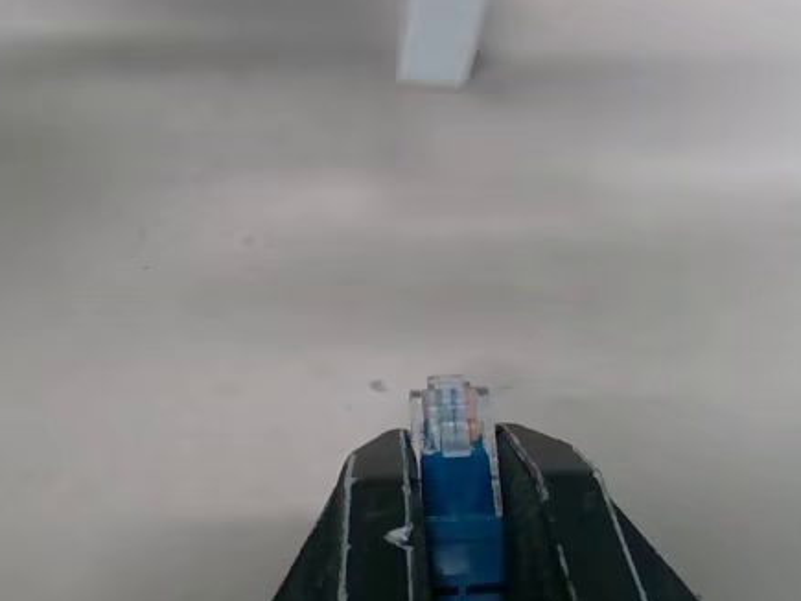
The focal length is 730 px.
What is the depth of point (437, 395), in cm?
9.8
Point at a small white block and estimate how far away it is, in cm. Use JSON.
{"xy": [452, 4], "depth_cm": 14.9}
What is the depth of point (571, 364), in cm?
13.2
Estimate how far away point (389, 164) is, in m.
0.15
